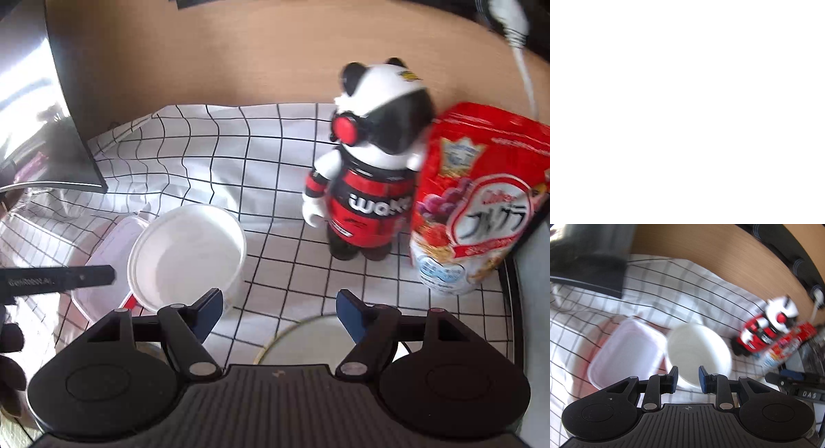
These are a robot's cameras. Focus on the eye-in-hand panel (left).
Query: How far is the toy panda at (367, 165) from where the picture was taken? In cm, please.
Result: 20.9 cm.
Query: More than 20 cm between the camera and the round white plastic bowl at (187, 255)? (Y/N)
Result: Y.
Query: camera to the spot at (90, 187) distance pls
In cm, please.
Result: 34.2 cm.
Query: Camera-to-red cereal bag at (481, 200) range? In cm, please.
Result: 18.9 cm.
